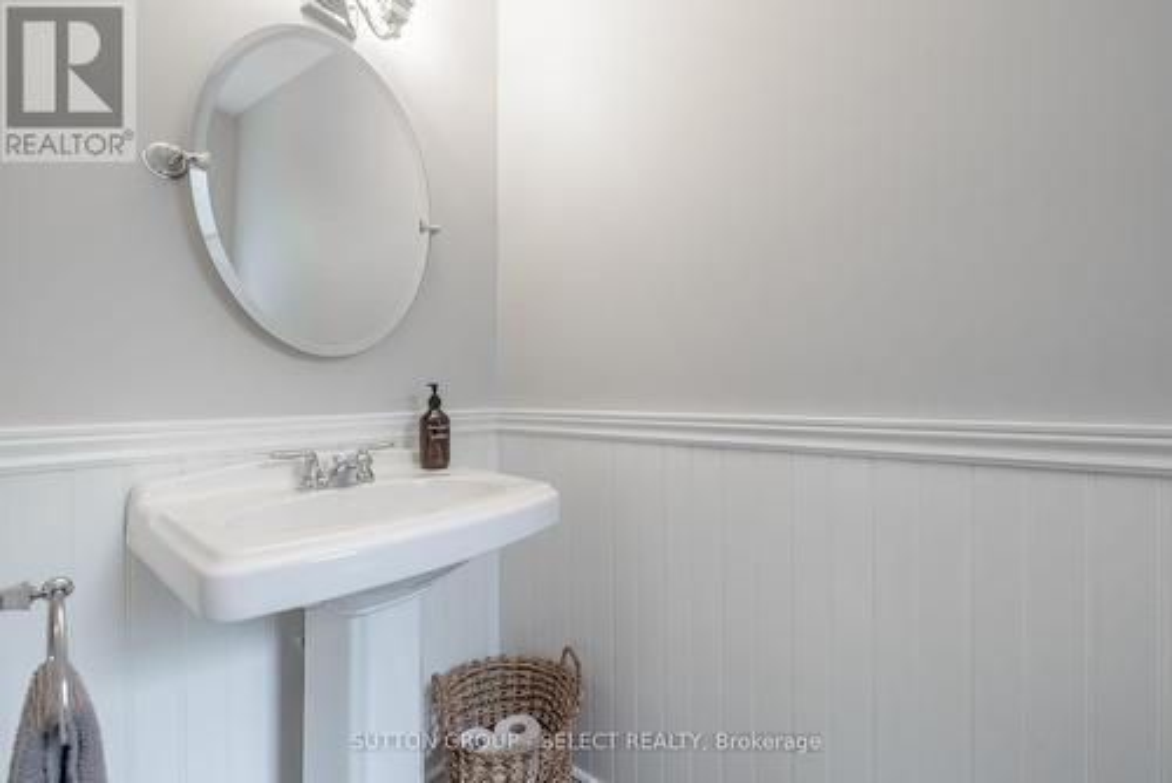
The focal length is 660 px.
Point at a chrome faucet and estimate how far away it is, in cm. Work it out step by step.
Pixel: (334, 467)
Edge pixels: (273, 458), (392, 446)
Size in the image = √((392 − 273)² + (458 − 446)²) = 120 px
Real size ≈ 20.8 cm
Distance = focal length × real size ÷ size in the image = 660 × 20.8 ÷ 120 = 114.4 cm
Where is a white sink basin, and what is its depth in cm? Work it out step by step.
Pixel: (319, 533)
Edge pixels: (132, 547), (554, 514)
Size in the image = √((554 − 132)² + (547 − 514)²) = 423 px
Real size ≈ 56.1 cm
Distance = focal length × real size ÷ size in the image = 660 × 56.1 ÷ 423 = 87.5 cm
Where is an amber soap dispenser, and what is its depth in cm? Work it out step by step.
Pixel: (434, 434)
Edge pixels: (434, 385), (434, 470)
Size in the image = 470 − 385 = 85 px
Real size ≈ 16.4 cm
Distance = focal length × real size ÷ size in the image = 660 × 16.4 ÷ 85 = 127.3 cm
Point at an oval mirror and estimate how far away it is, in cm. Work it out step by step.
Pixel: (310, 191)
Edge pixels: (270, 29), (350, 355)
Size in the image = √((350 − 270)² + (355 − 29)²) = 336 px
Real size ≈ 60.4 cm
Distance = focal length × real size ÷ size in the image = 660 × 60.4 ÷ 336 = 118.6 cm
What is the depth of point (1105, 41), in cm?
85.9
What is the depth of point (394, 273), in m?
1.32
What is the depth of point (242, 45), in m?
1.09
